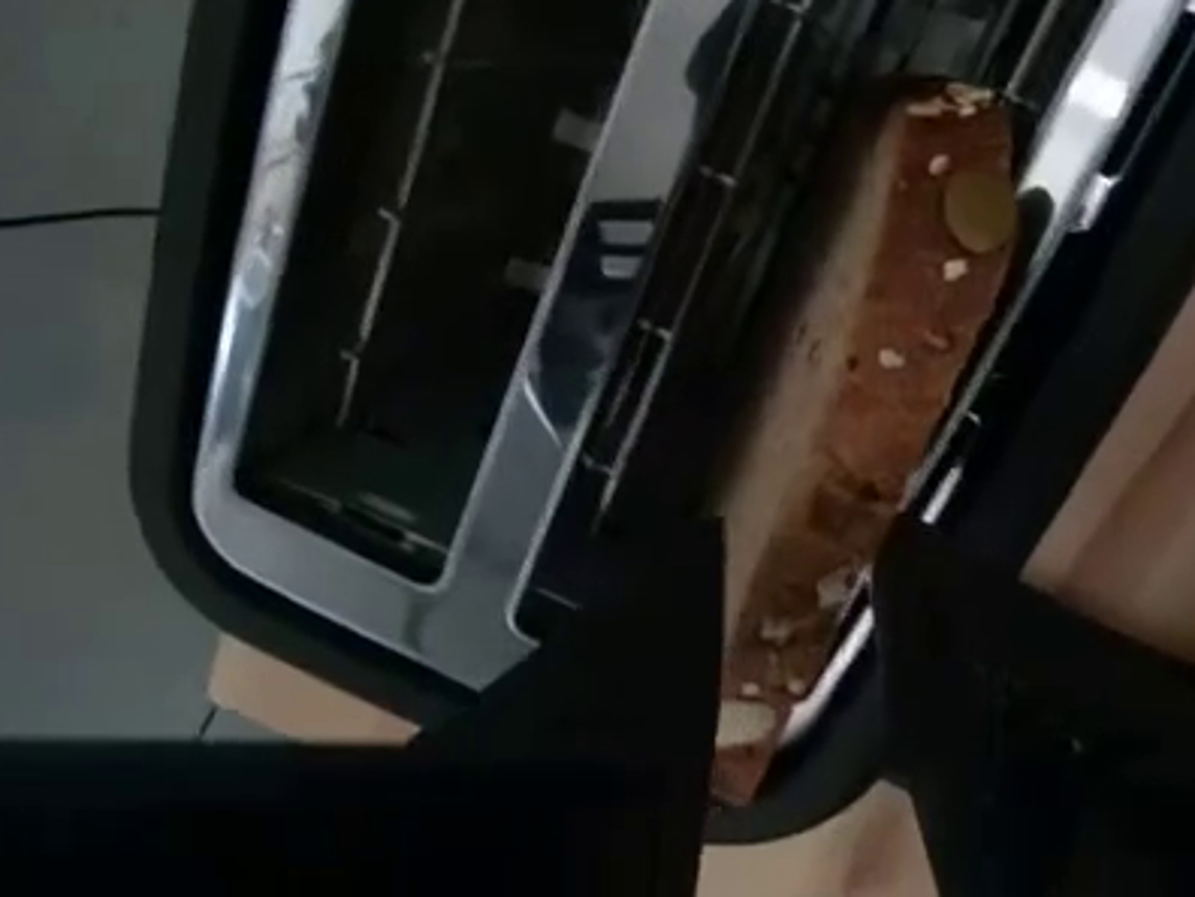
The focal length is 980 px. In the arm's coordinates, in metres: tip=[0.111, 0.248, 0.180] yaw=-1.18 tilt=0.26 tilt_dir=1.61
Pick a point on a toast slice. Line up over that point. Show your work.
Toast slice: pixel (888, 354)
Spot straight below the gripper: (817, 563)
Gap right in the picture ≈ 0.007 m
Gap up in the picture ≈ 0.025 m
Picture right, in the arm's axes = (cos(yaw), sin(yaw)) = (cos(-1.18), sin(-1.18)) = (0.381, -0.925)
Picture up, in the arm's axes = (-sin(yaw), cos(yaw)) = (0.925, 0.381)
Move = gap right · picture right + gap up · picture up = 0.007 · (0.381, -0.925) + 0.025 · (0.925, 0.381) = (0.026, 0.003) m
New position = tip + move = (0.111, 0.248) + (0.026, 0.003) = (0.137, 0.251) m
Distance to move = √(0.026² + 0.003²) = 0.026 m
Lined up already (within 0.02 m)? 0.026 ≥ 0.02, so no
